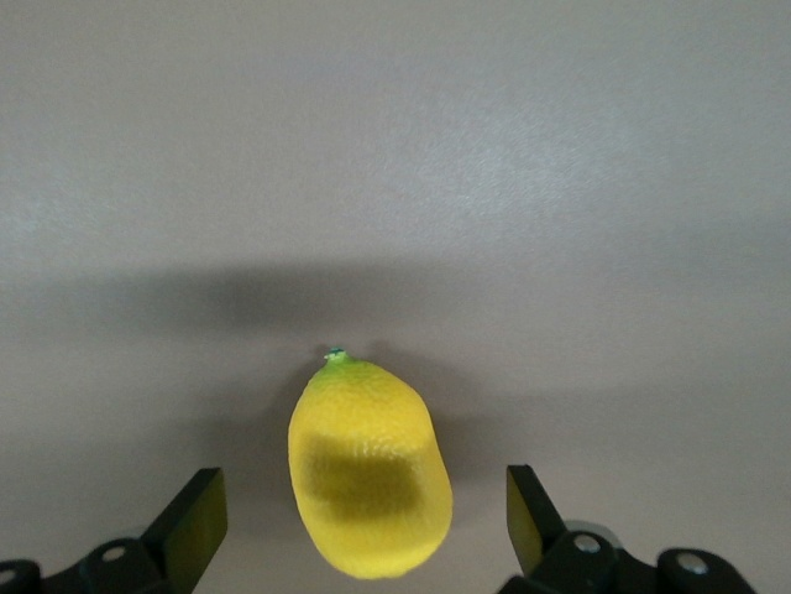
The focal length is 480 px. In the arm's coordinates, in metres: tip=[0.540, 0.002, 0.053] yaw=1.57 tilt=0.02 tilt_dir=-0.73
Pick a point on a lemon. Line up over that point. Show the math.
Lemon: at (368, 475)
Spot straight below the gripper: (367, 467)
Offset right in the picture ≈ 0.001 m
Offset up in the picture ≈ -0.003 m
Picture right, in the arm's axes = (cos(yaw), sin(yaw)) = (cos(1.57), sin(1.57)) = (0.001, 1.000)
Picture up, in the arm's axes = (-sin(yaw), cos(yaw)) = (-1.000, 0.001)
Move = offset right × picture right + offset up × picture up = 0.001 × (0.001, 1.000) + (-0.003) × (-1.000, 0.001) = (0.003, 0.001) m
New position = tip + move = (0.540, 0.002) + (0.003, 0.001) = (0.543, 0.003) m
Distance to move = √(0.003² + 0.001²) = 0.003 m
Lined up before moving (within 0.02 m)? 0.003 < 0.02, so yes
